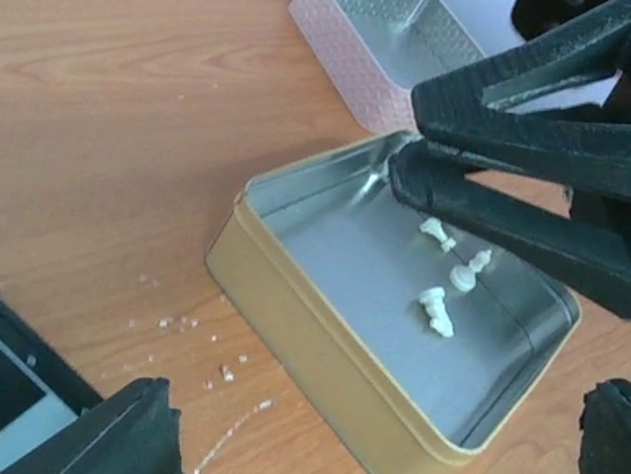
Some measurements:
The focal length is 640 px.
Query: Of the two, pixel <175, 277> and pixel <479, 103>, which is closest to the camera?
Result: pixel <479, 103>
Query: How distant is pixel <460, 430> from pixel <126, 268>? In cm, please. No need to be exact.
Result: about 21 cm
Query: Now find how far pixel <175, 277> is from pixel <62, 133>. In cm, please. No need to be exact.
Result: about 11 cm
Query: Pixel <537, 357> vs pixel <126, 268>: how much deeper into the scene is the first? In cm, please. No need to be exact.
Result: about 8 cm
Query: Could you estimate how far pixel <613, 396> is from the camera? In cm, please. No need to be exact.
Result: about 8 cm
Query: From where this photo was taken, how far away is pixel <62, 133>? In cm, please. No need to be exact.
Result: about 38 cm
